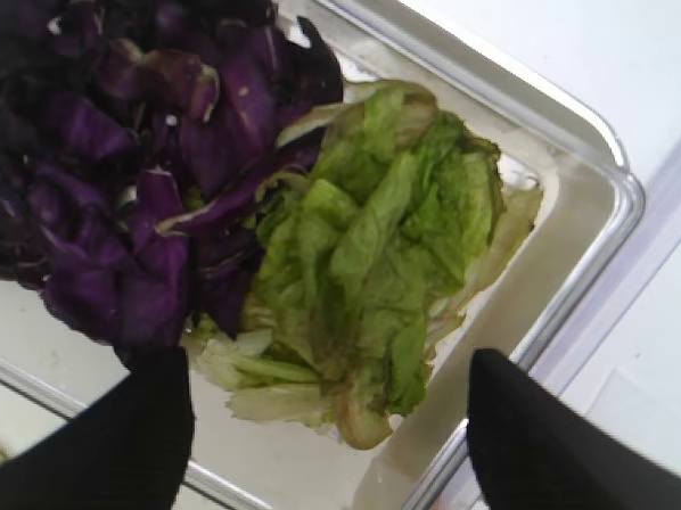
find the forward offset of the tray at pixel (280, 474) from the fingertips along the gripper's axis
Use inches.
Estimated 2.7 inches.

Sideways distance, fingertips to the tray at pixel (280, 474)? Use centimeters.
Looks like 1.9 centimeters to the left.

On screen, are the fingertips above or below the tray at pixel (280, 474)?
The fingertips appear above the tray at pixel (280, 474) in the image.

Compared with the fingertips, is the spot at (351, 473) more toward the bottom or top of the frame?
The spot at (351, 473) is nearer the bottom of the frame than the fingertips.

